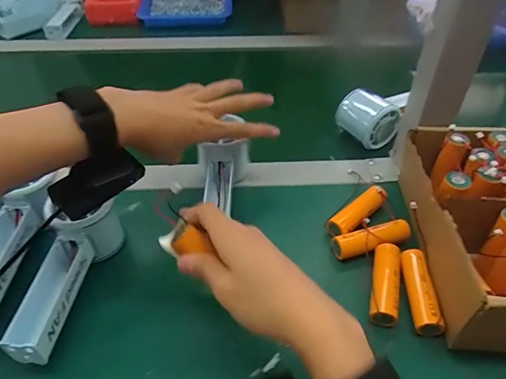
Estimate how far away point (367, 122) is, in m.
0.466
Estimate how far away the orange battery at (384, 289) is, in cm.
34.9
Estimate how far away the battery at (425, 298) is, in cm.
34.2
